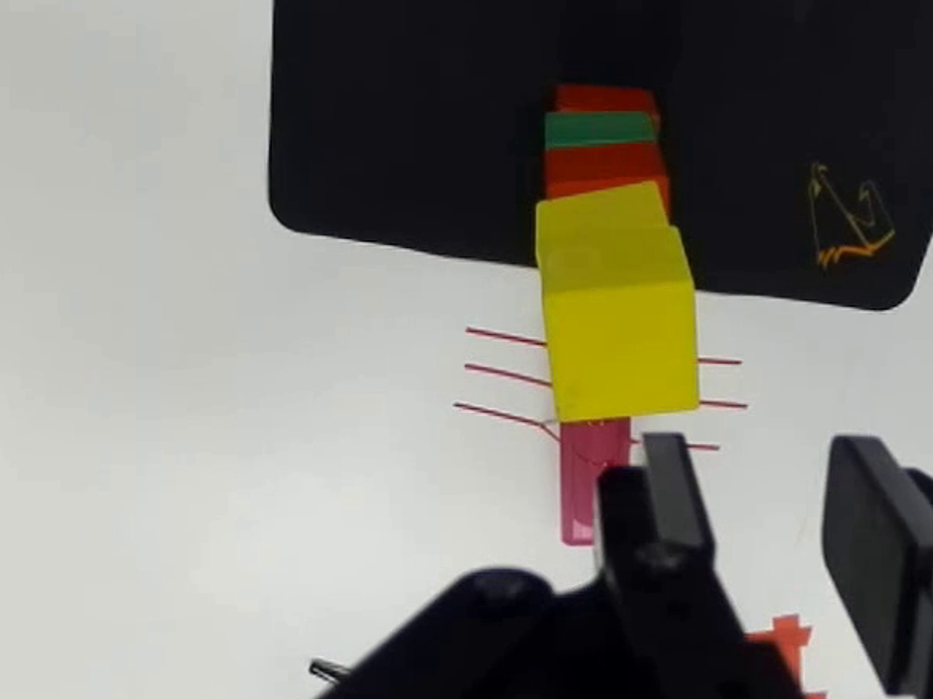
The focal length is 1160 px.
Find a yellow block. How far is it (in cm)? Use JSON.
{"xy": [611, 269], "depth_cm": 36.2}
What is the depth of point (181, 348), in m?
0.661
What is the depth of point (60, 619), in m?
0.759
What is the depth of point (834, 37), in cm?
57.9
